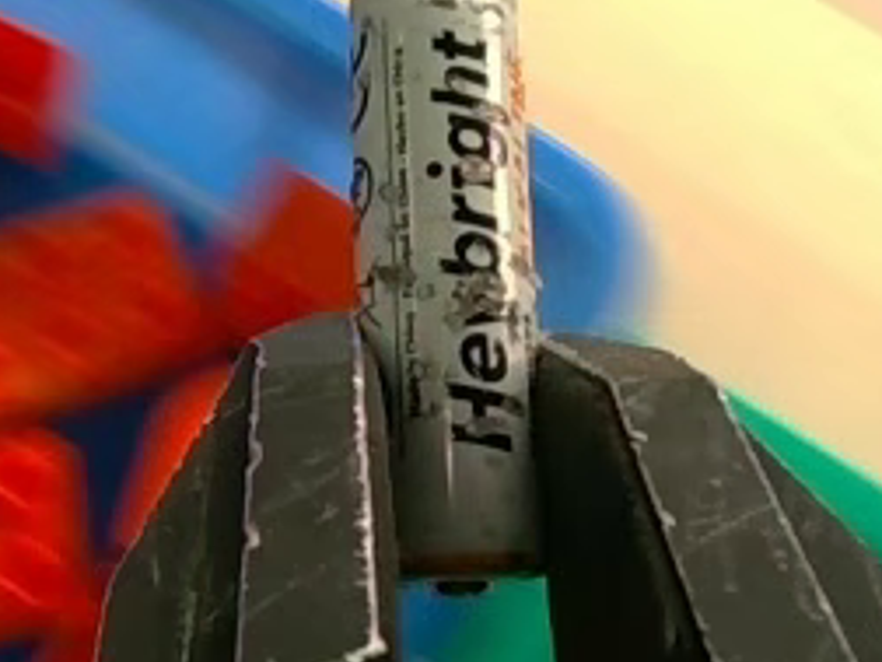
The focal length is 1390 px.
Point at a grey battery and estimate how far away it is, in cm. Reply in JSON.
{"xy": [439, 250], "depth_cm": 11.2}
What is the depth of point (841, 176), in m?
0.295
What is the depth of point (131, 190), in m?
0.229
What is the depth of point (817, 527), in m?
0.076
